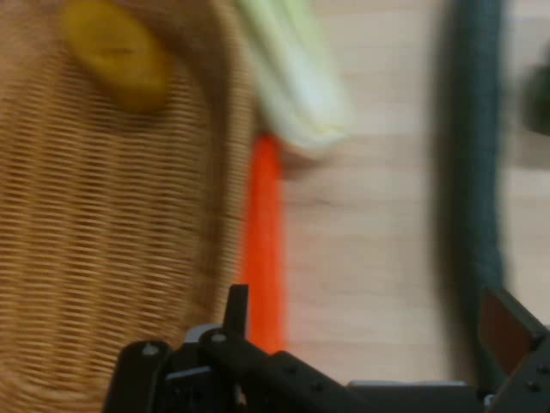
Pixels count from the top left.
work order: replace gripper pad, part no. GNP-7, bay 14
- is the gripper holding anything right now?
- no, it looks empty
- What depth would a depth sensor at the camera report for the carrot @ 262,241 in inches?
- 14.3 inches
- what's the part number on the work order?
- GNP-7
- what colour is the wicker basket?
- tan brown
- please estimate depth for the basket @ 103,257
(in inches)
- 14.9 inches
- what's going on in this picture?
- a blurry view from above of a wicker basket with a potato-like item in it, next to a carrot, a leek-like stalk and a long dark green vegetable on a wooden surface.
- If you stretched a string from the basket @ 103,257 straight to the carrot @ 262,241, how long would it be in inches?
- 4.6 inches
